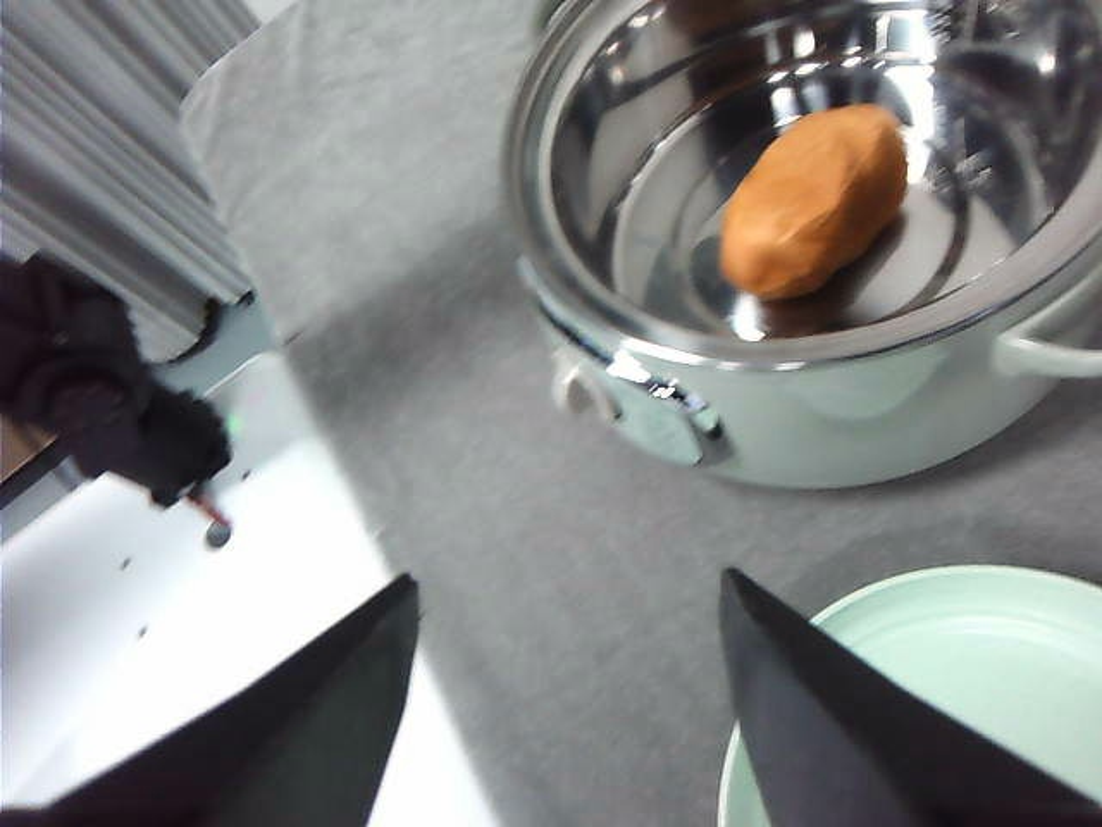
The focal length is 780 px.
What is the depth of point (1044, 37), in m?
0.297
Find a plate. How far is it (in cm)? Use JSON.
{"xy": [996, 645], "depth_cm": 30.9}
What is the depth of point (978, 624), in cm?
31.1
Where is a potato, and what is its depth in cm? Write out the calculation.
Position in the image: (820, 193)
Edge pixels: (764, 151), (864, 251)
Size in pixels = sqrt((864 - 764)**2 + (251 - 151)**2) = 141 px
Real size ~ 6.0 cm
Distance = focal length * real size / size in pixels = 780 * 6.0 / 141 = 33.2 cm
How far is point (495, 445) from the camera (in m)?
0.434
